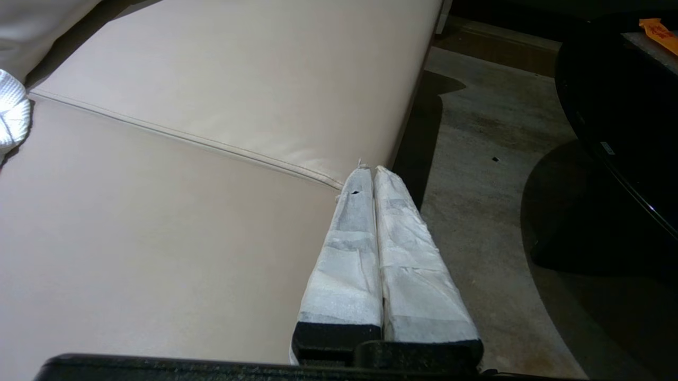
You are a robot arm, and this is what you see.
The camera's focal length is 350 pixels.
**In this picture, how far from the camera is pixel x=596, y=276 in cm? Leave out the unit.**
82.4

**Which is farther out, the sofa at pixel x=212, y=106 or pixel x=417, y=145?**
pixel x=417, y=145

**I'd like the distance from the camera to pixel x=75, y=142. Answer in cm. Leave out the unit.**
39.8

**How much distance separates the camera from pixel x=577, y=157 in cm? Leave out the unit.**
109.3

